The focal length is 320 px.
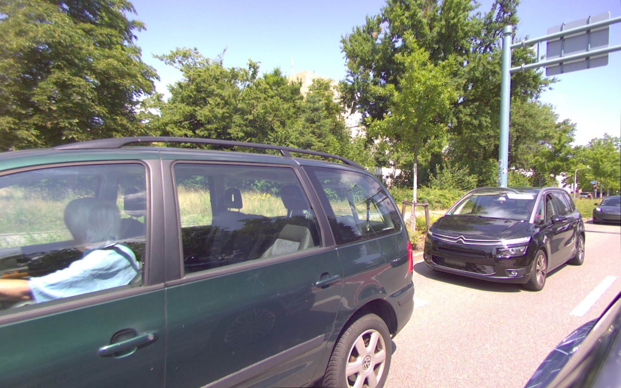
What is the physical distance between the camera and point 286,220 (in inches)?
141

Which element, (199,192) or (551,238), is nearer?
(199,192)

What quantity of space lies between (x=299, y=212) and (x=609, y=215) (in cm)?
1898

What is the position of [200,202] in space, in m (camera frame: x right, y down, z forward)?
(-0.53, 0.06, 1.62)

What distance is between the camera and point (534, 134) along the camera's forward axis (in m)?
36.5

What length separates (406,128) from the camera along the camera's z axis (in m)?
8.65

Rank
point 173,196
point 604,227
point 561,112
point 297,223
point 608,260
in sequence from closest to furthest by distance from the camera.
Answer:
point 173,196 → point 297,223 → point 608,260 → point 604,227 → point 561,112

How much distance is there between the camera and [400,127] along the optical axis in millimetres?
8593

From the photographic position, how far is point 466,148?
37270 millimetres

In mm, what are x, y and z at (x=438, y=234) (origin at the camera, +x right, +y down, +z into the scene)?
(2292, 739, 5558)

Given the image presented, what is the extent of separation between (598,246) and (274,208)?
1072cm

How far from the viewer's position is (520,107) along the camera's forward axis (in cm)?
3329

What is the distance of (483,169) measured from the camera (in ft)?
87.4

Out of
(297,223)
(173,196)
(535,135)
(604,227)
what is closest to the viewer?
(173,196)

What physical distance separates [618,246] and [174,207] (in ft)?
39.4

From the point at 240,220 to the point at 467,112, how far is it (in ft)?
79.1

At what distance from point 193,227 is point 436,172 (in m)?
25.7

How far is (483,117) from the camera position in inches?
887

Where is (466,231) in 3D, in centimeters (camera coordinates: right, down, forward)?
(256, 64, 515)

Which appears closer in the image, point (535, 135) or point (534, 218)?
point (534, 218)

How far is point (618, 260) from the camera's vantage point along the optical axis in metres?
7.19

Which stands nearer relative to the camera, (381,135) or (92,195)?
(92,195)

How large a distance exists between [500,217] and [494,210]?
1566mm
